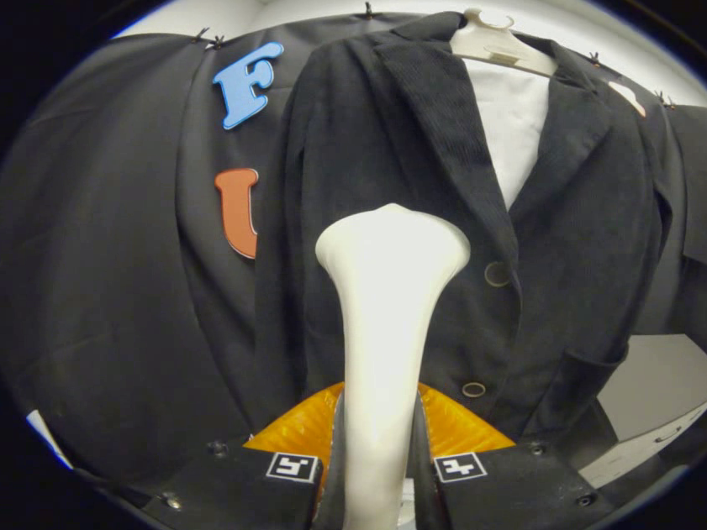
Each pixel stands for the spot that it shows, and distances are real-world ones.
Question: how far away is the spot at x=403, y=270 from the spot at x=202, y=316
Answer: Roughly 859 mm.

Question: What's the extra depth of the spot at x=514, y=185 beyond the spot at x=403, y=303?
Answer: Roughly 54 mm.

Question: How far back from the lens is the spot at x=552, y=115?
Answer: Roughly 144 mm.

